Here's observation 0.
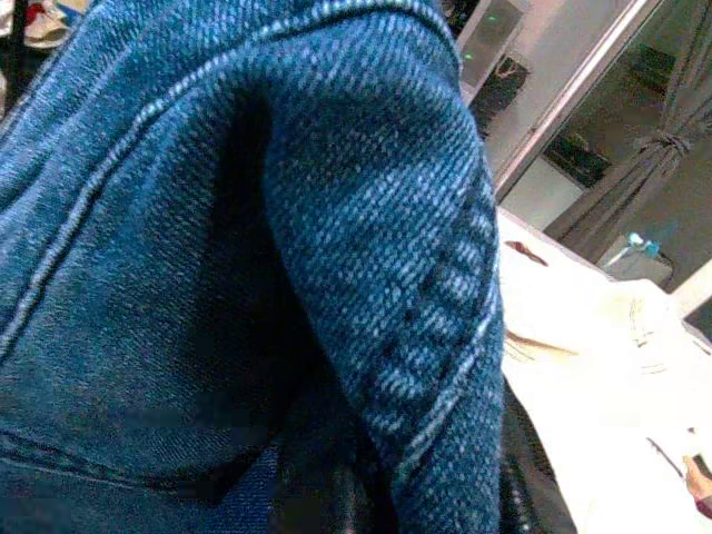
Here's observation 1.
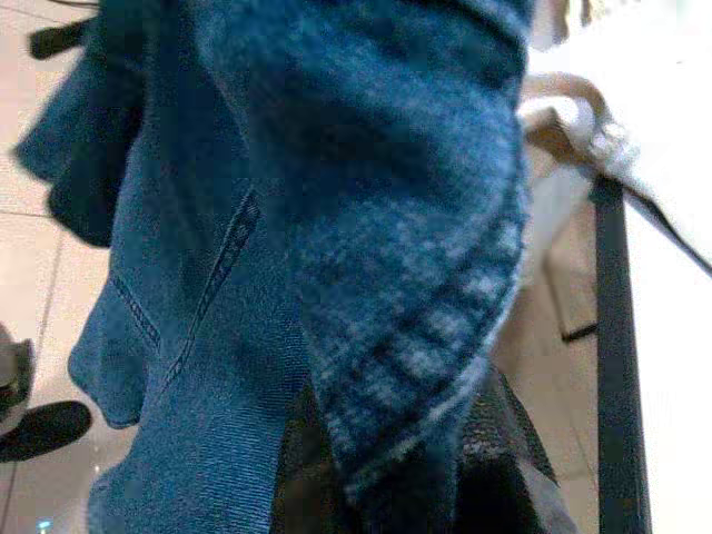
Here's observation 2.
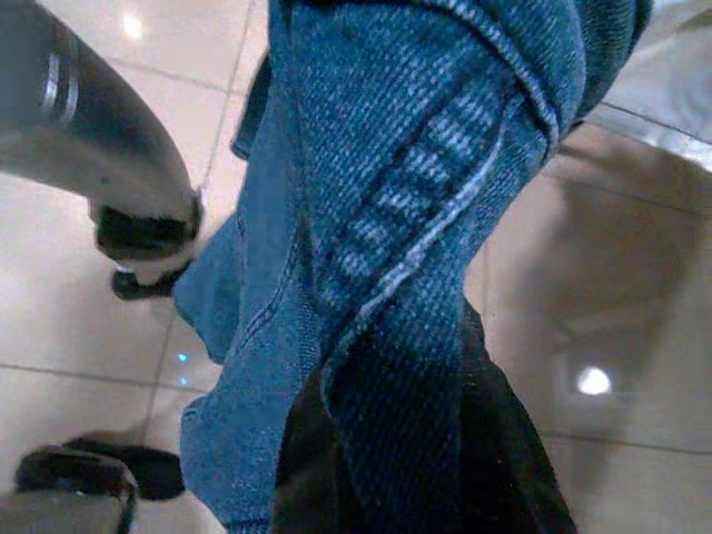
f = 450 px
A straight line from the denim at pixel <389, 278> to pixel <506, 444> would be 0.026 m long.
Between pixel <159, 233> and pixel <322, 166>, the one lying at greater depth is pixel <159, 233>.
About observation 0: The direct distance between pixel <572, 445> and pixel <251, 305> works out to 0.303 m.
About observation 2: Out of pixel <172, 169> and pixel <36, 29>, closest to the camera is pixel <36, 29>.
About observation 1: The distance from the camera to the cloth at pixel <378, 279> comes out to 0.057 m.
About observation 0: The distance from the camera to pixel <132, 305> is 0.063 m.
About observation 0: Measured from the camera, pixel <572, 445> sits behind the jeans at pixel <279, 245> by 0.237 m.
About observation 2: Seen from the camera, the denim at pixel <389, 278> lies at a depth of 0.059 m.
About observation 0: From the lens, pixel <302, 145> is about 0.053 m away.
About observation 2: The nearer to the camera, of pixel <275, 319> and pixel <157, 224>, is pixel <275, 319>.
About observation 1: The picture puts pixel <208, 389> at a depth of 0.121 m.
